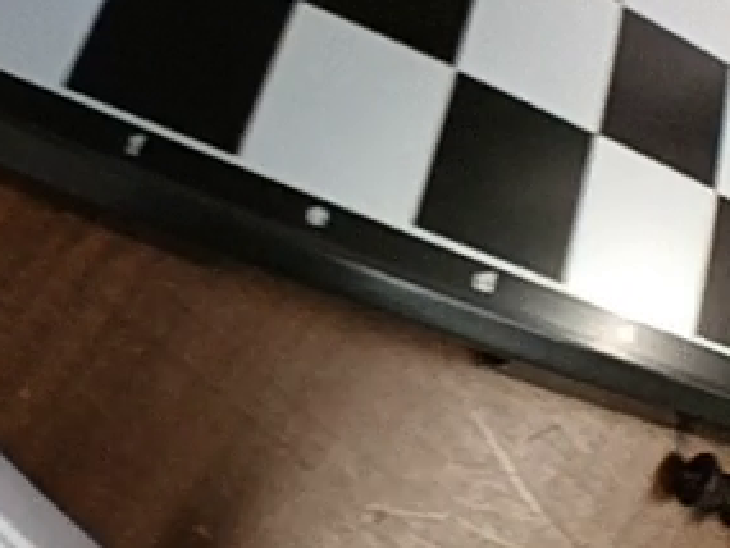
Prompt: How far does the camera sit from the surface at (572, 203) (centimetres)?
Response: approximately 15.9 cm

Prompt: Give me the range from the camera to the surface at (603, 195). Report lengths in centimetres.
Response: approximately 16.1 cm

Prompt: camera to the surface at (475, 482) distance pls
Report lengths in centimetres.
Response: approximately 16.2 cm

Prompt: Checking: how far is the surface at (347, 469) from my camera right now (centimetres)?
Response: approximately 15.5 cm

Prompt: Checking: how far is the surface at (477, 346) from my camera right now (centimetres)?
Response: approximately 15.2 cm

